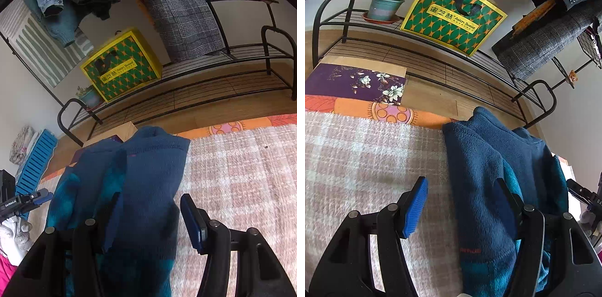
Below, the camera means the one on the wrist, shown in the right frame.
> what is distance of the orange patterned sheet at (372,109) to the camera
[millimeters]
137 mm.
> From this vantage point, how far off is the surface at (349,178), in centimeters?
10.0 cm.
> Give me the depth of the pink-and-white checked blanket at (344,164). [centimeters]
10.2 cm.
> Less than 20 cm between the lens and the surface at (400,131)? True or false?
True.
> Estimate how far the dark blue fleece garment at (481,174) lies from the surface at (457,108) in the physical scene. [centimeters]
68.6 cm.
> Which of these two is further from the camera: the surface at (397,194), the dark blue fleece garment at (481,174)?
The dark blue fleece garment at (481,174).
